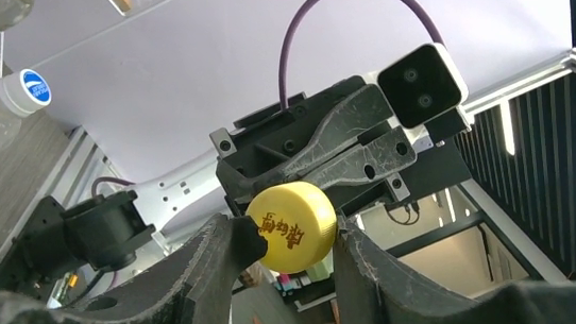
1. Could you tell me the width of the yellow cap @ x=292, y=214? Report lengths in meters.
0.026 m
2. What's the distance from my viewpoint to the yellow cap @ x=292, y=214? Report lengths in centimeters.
13.9 cm
